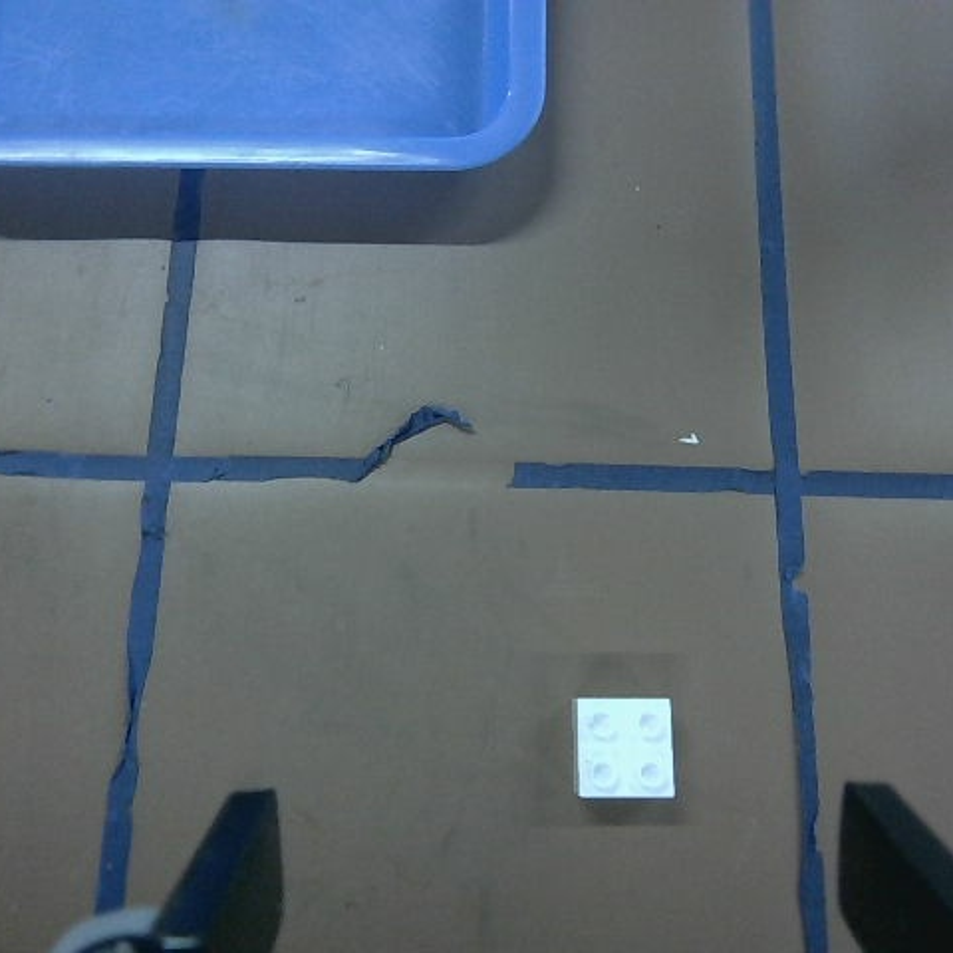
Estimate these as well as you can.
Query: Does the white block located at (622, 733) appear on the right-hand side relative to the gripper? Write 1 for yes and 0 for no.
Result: 1
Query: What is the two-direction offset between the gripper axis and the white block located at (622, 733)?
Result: 3 cm to the right and 4 cm down.
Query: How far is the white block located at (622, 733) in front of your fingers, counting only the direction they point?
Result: 15 cm.
